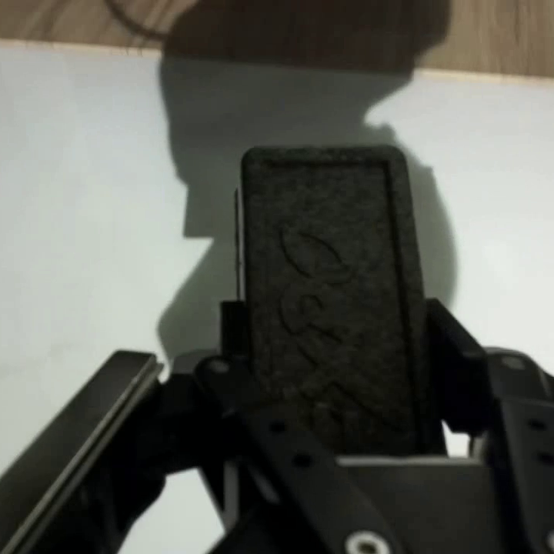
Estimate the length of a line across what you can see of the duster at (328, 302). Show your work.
Physical size ≈ 4.9 cm
Edge pixels: (247, 313), (423, 290)
Size in pixels = √((423 - 247)² + (313 - 290)²) = 177 px
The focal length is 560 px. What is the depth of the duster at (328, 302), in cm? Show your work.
Depth = focal length × physical size / size in pixels = 560 × 4.9 / 177 = 15.5 cm
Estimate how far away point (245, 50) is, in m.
0.51
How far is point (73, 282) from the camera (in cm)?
35.5
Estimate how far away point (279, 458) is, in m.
0.09
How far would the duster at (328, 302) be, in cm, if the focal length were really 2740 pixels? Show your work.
Depth = focal length × physical size / size in pixels = 2740 × 4.9 / 177 = 75.9 cm
